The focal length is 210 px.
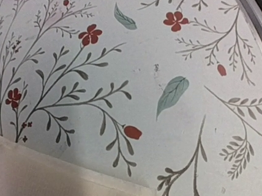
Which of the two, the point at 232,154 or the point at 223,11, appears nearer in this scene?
the point at 232,154

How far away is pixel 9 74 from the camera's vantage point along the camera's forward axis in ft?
0.477

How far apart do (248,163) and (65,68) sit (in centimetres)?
13.4

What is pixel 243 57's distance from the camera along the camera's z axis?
0.422 feet

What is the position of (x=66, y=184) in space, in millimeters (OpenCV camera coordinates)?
(-36, 49, 107)

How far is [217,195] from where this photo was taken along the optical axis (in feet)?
0.336

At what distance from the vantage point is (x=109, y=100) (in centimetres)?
12.9

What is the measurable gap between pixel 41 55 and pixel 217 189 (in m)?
0.151

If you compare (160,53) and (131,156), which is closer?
(131,156)

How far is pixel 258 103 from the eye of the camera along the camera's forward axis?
117 mm

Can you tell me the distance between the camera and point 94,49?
0.467 feet

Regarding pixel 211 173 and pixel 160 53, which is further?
pixel 160 53

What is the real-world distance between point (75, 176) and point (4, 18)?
0.168 metres

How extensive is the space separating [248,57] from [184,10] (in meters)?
0.058

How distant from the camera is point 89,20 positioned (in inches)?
6.01

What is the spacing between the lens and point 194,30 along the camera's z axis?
13.9cm

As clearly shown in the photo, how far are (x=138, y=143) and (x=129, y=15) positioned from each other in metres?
0.094

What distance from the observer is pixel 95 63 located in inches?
5.46

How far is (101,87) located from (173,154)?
2.39 inches

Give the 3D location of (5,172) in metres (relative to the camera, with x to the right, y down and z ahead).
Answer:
(-0.082, 0.048, 0.113)

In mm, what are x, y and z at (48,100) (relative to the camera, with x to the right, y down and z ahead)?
(-55, 2, 133)
